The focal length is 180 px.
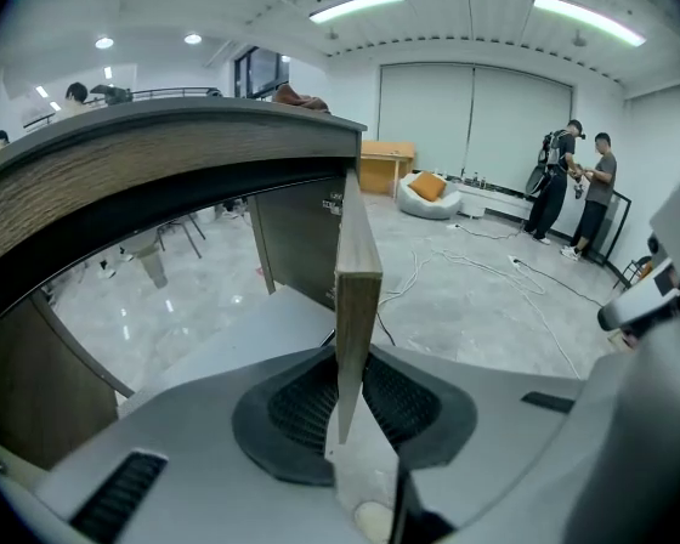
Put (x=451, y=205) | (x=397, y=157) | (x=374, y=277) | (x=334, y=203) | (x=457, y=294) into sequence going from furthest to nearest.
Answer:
(x=397, y=157) → (x=451, y=205) → (x=457, y=294) → (x=334, y=203) → (x=374, y=277)

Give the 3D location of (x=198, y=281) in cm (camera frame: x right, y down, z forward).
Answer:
(-94.9, 7.7, 107.3)

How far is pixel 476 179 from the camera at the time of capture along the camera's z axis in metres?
2.241

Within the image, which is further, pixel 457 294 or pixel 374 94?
pixel 374 94

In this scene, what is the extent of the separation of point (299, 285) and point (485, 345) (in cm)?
88.6

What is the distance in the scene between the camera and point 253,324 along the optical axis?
0.569 meters

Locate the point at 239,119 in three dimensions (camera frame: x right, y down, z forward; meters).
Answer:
(-0.106, -0.154, 0.140)

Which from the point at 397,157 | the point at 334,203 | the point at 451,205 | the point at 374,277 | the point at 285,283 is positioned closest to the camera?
the point at 374,277

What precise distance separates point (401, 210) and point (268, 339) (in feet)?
7.799

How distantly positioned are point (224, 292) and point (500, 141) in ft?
13.503

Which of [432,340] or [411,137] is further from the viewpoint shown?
[411,137]

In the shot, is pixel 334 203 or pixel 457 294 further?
pixel 457 294

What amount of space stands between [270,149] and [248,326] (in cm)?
54.3

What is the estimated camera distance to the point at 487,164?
88.76 inches

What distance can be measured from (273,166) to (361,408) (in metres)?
0.707

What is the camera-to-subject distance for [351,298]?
6.8cm

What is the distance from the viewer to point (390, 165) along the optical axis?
2781 mm

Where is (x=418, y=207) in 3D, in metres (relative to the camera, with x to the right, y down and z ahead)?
(0.988, -0.812, 2.107)

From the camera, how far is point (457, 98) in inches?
77.26

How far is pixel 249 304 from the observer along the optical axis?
3.080 feet

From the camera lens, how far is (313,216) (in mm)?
467

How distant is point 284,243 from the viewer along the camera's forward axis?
61.5 centimetres

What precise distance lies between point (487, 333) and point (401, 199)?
1996 mm
